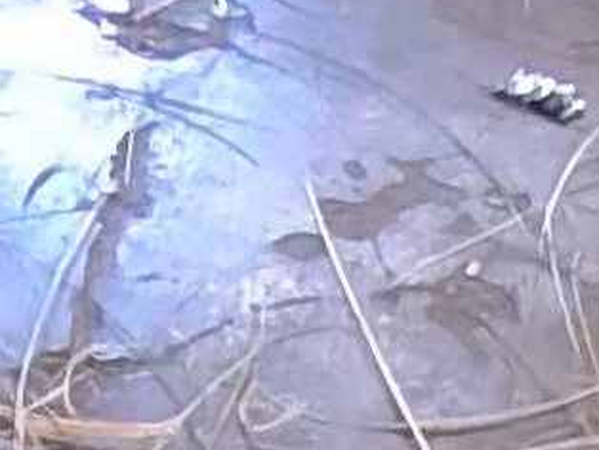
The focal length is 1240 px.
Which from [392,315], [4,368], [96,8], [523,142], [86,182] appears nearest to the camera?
[4,368]

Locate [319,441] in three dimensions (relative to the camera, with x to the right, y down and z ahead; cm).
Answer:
(1.4, 15.5, 88.9)

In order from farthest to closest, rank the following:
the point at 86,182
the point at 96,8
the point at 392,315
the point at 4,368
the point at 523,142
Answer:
1. the point at 96,8
2. the point at 523,142
3. the point at 86,182
4. the point at 392,315
5. the point at 4,368

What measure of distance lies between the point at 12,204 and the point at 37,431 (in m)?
0.293

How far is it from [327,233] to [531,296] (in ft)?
0.617

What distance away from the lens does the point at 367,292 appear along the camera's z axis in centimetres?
103.8

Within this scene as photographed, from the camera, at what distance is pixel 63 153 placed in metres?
1.182

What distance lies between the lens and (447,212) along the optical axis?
45.64 inches

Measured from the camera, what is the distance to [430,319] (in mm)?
1017

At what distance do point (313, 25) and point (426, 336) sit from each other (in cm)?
56.9

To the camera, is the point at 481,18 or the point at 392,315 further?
the point at 481,18

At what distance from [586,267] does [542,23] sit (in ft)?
1.573

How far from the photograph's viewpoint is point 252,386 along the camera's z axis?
932mm

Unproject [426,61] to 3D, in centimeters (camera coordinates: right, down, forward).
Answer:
(14.6, -18.7, 142.7)

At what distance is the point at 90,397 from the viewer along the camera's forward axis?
91.0cm

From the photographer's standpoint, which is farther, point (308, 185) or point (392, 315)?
point (308, 185)

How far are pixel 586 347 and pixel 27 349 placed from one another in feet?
1.440

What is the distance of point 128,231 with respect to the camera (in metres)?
1.086

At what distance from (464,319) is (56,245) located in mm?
346

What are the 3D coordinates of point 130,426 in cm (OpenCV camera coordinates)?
(-11.7, 14.1, 88.0)

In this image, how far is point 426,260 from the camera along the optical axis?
1.086 metres

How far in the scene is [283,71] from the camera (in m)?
1.374
